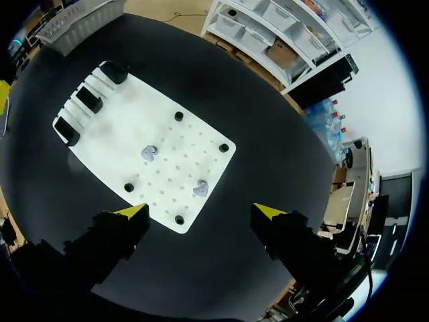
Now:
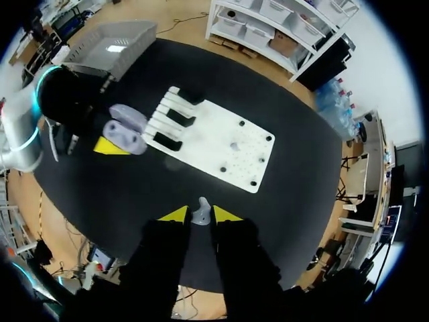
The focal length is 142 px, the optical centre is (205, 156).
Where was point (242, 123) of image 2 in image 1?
[180, 115]
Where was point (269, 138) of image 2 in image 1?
[225, 148]
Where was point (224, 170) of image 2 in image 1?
[131, 188]
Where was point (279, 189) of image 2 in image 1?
[230, 232]
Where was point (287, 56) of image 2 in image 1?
[282, 67]
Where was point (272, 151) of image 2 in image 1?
[226, 170]
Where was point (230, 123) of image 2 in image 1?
[160, 113]
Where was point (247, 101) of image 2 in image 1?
[200, 86]
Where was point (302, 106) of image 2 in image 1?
[290, 112]
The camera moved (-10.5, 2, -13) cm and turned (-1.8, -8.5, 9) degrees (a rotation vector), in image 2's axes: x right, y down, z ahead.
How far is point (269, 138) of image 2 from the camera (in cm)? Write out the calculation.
Same point in image 1: (225, 148)
Lens distortion: too large to triangulate
Depth by eye ~ 32.8 cm
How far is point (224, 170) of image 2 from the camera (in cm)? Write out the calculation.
Same point in image 1: (131, 188)
Lens distortion: too large to triangulate
Depth by eye ~ 30.0 cm
